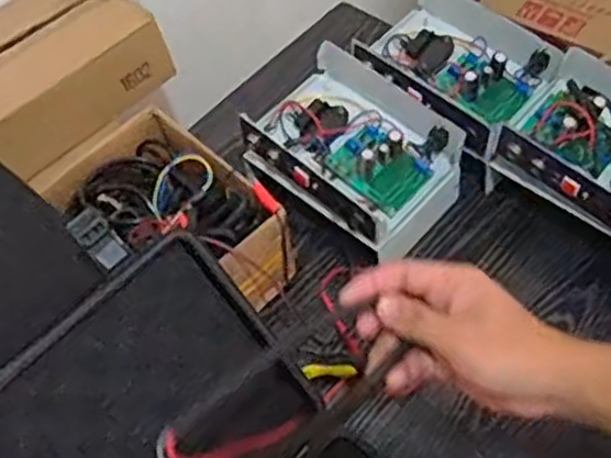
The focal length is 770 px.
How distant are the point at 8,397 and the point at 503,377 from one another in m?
0.341

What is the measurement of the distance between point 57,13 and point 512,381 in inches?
35.74

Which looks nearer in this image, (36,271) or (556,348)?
(556,348)

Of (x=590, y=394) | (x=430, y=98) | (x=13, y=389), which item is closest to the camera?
(x=590, y=394)

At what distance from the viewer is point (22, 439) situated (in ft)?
1.850

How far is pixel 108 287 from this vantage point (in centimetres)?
59.7

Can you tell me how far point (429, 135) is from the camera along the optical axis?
32.27 inches

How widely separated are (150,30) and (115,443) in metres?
0.707

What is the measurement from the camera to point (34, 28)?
112.0cm

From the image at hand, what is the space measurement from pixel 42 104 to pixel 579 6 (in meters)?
1.166

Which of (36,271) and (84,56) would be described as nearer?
(36,271)

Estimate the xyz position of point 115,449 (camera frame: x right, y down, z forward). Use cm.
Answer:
(-13.9, 16.4, 59.1)

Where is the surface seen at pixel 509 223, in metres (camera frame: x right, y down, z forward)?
(0.233, -0.006, 0.868)

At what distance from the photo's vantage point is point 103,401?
1.933 feet

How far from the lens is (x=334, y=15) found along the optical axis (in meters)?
1.078

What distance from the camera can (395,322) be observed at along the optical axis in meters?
0.497

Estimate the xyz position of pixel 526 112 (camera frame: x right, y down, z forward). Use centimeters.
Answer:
(25.1, -13.2, 85.9)

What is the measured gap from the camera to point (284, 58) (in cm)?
106.5

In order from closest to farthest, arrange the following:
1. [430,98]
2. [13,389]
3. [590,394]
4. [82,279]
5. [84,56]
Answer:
[590,394], [13,389], [82,279], [430,98], [84,56]

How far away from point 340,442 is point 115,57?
27.52 inches

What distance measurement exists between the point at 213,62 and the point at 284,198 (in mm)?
1335

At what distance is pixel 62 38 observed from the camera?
110.7 centimetres

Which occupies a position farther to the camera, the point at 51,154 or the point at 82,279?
the point at 51,154
